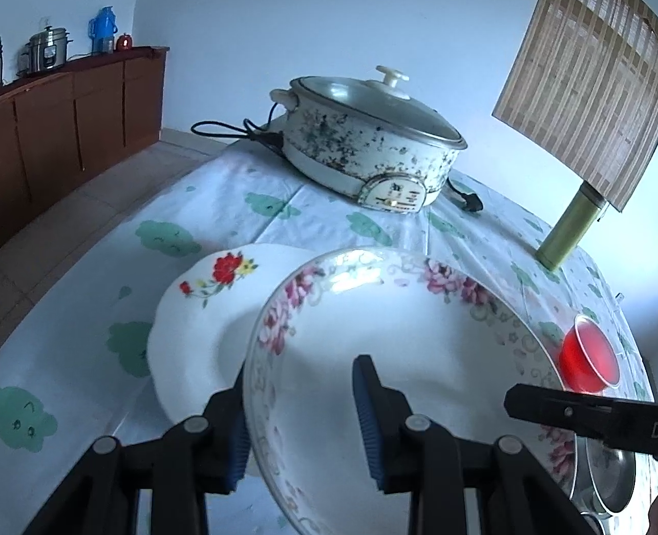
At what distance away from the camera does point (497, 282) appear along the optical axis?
391mm

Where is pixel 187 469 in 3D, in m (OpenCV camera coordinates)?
(-0.032, 0.046, 0.056)

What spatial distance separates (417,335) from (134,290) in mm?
216

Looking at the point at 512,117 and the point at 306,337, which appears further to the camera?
the point at 512,117

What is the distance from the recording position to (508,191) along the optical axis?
1699 mm

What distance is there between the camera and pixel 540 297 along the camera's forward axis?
40.6 centimetres

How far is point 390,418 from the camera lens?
0.081 meters

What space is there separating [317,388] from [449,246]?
0.347 metres

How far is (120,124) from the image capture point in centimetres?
157.7

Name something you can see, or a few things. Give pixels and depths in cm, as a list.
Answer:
- green cylinder (570, 228): 44.9 cm
- speckled electric pot (370, 146): 35.6 cm
- red flower (227, 268): 22.6 cm

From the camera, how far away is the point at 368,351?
0.496 ft

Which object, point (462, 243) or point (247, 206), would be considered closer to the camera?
point (247, 206)

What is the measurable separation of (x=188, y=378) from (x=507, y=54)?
76.62 inches

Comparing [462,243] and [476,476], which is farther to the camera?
[462,243]

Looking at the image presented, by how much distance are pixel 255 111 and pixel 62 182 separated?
4.270 feet

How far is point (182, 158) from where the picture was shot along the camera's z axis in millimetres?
1959

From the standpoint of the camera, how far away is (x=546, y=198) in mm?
1627

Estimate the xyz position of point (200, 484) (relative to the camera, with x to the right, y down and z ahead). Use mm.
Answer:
(-31, 53, 59)
